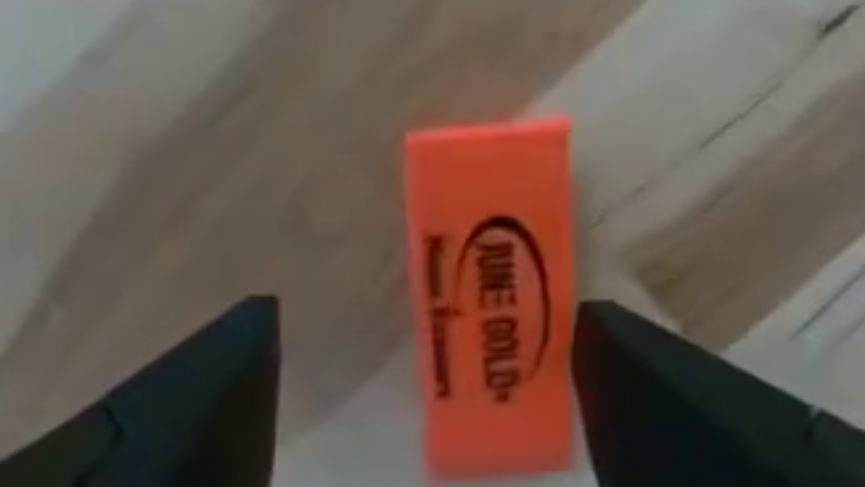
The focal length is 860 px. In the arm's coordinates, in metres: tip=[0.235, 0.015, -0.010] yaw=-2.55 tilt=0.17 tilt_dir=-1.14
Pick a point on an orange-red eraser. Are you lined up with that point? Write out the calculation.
Orange-red eraser: at (493, 297)
Spot straight below the gripper: (444, 342)
Offset right in the picture ≈ 0.006 m
Offset up in the picture ≈ 0.006 m
Picture right, in the arm's axes = (cos(yaw), sin(yaw)) = (cos(-2.55), sin(-2.55)) = (-0.830, -0.558)
Picture up, in the arm's axes = (-sin(yaw), cos(yaw)) = (0.558, -0.830)
Move = offset right · picture right + offset up · picture up = 0.006 · (-0.830, -0.558) + 0.006 · (0.558, -0.830) = (-0.002, -0.008) m
Goal = tip + move = (0.235, 0.015) + (-0.002, -0.008) = (0.233, 0.007) m
Length of the move = √((-0.002)² + (-0.008)²) = 0.008 m
Lined up (within 0.02 m)? 0.008 < 0.02, so yes
